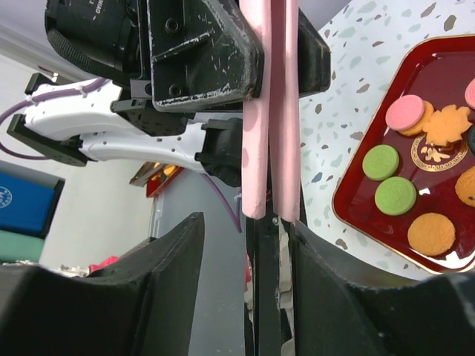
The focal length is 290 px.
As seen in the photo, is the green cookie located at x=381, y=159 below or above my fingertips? Above.
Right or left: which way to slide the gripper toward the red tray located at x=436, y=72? Right.
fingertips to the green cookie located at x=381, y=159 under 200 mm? Nope.
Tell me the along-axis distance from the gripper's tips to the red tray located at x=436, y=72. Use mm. Approx. 237 mm.
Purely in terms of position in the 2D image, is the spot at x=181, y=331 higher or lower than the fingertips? Lower.
